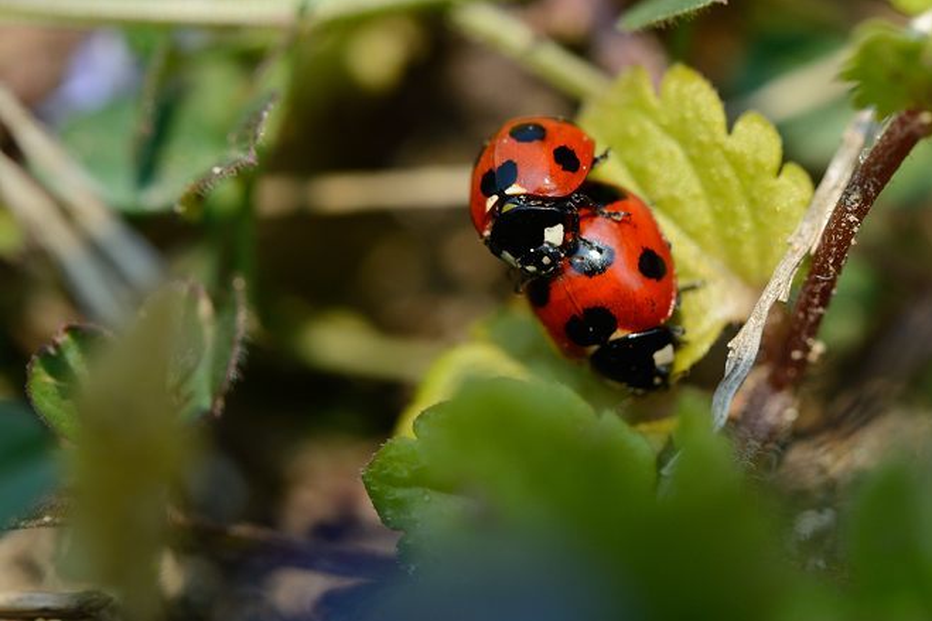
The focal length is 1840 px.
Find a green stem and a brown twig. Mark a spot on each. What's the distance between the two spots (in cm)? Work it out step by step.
Green stem: pixel (529, 48), depth ≈ 7.8 cm
Brown twig: pixel (825, 279), depth ≈ 6.0 cm
Difference in the image plane ≈ 1.4 cm
Depth difference = 7.8 − 6.0 = 1.8 cm
Straight-line distance = √(difference in the image plane² + depth difference²) = √(1.4² + 1.8²) = 2.3 cm
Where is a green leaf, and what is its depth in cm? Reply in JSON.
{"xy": [700, 191], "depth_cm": 6.4}
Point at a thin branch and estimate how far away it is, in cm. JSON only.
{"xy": [788, 265], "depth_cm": 6.0}
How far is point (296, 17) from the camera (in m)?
0.075
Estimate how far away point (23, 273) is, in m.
0.080
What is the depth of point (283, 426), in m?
0.079
